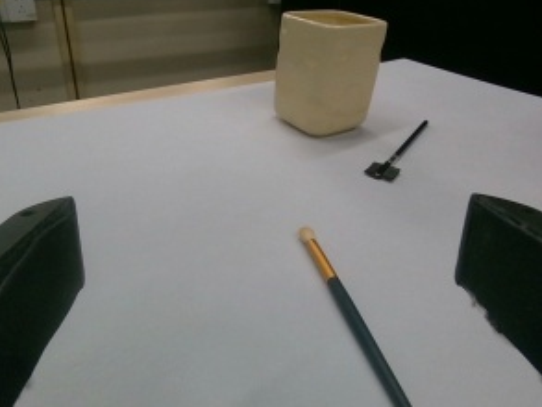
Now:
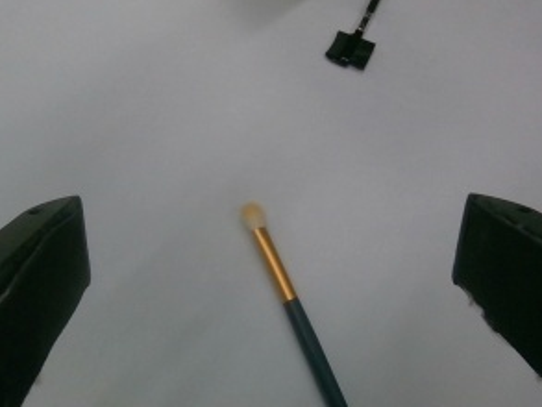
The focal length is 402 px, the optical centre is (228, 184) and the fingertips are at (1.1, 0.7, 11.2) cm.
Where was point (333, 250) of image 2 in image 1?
[368, 262]
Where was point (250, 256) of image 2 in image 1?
[302, 256]
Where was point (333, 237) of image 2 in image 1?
[368, 256]
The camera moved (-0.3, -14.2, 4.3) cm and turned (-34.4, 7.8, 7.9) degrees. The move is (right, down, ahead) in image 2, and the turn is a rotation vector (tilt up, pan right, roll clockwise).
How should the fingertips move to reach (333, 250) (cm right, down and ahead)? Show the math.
Same point in image 1: (368, 262)
Lens distortion: small
Without the rotation = (368, 262) rotated by (34.4, -7.8, -7.9) degrees = (309, -6)
Parallax in y = -6 − 250 = -256 px
Pixels from centre = -6 − 184 = -190 px
Depth = (focal length × move down − pixels from centre × move ahead) ÷ parallax = (402 × (-14.2) − (-190) × 4.3) ÷ (-256) = (-5708.4 − (-817)) ÷ (-256) = -4891.4 ÷ (-256) = 19.1 cm
Right of the camera = (x − centre x) × depth ÷ focal length = (333 − 228) × 19.1 ÷ 402 = 5.0 cm
Down from the camera = (y − centre y) × depth ÷ focal length = (250 − 184) × 19.1 ÷ 402 = 3.1 cm
Offset = (right, down, depth) − fingertips = (5.0, 3.1, 19.1) − (1.1, 0.7, 11.2) = (3.9, 2.4, 7.9) cm
Between the fingers? no
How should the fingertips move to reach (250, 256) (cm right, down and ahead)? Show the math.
Same point in image 1: (302, 256)
Lens distortion: small
Without the rotation = (302, 256) rotated by (34.4, -7.8, -7.9) degrees = (241, -4)
Parallax in y = -4 − 256 = -260 px
Pixels from centre = -4 − 184 = -188 px
Depth = (focal length × move down − pixels from centre × move ahead) ÷ parallax = (402 × (-14.2) − (-188) × 4.3) ÷ (-260) = (-5708.4 − (-808.4)) ÷ (-260) = -4900 ÷ (-260) = 18.8 cm
Right of the camera = (x − centre x) × depth ÷ focal length = (250 − 228) × 18.8 ÷ 402 = 1.0 cm
Down from the camera = (y − centre y) × depth ÷ focal length = (256 − 184) × 18.8 ÷ 402 = 3.4 cm
Offset = (right, down, depth) − fingertips = (1.0, 3.4, 18.8) − (1.1, 0.7, 11.2) = (-0.1, 2.7, 7.6) cm
Between the fingers? no
